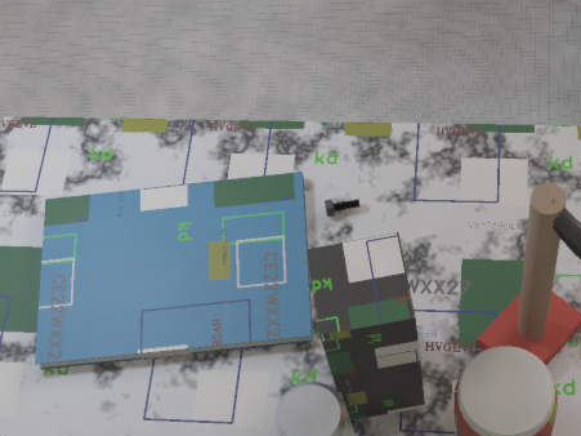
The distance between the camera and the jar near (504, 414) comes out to 80 cm.
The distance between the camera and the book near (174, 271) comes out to 101 cm.
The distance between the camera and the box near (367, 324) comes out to 77 cm.
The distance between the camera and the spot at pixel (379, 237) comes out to 80 cm.
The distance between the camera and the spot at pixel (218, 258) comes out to 101 cm.
